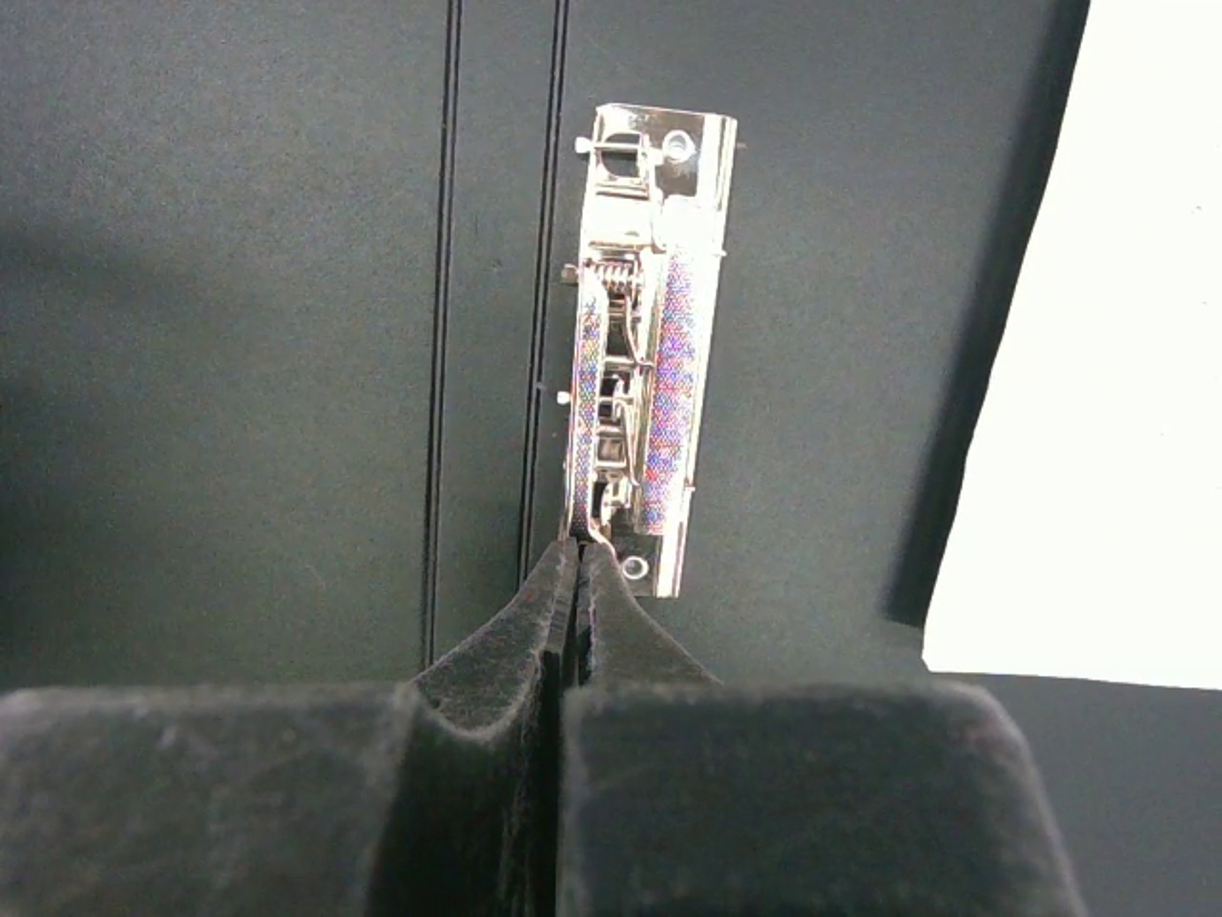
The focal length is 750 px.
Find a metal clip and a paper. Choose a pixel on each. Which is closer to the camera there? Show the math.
Metal clip: at (646, 268), depth ≈ 14.2 cm
Paper: at (1083, 553), depth ≈ 17.6 cm
Compare the depths: 14.2 < 17.6
Answer: metal clip
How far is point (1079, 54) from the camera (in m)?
0.150
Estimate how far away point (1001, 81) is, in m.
0.150
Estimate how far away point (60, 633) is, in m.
0.155
